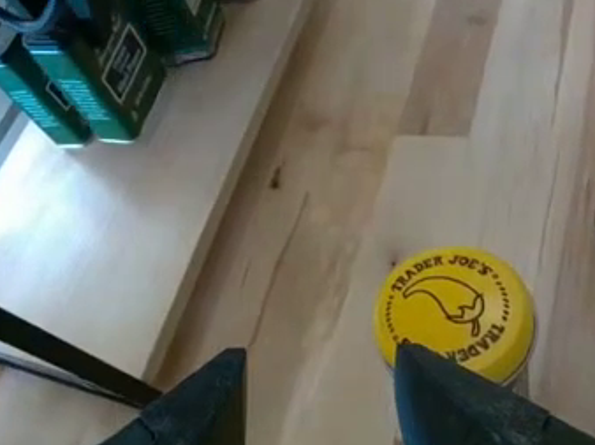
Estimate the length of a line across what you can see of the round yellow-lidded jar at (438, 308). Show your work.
Physical size ~ 4.7 cm
Edge pixels: (378, 299), (534, 323)
Size in the image = sqrt((534 - 378)**2 + (323 - 299)**2) = 158 px
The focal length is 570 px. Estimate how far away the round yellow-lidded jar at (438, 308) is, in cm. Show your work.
Depth = focal length * physical size / size in the image = 570 * 4.7 / 158 = 17.0 cm
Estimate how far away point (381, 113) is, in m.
0.371
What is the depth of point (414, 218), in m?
0.323
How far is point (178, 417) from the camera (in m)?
0.075
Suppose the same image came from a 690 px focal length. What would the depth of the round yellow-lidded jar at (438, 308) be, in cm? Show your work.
Depth = focal length * physical size / size in the image = 690 * 4.7 / 158 = 20.5 cm
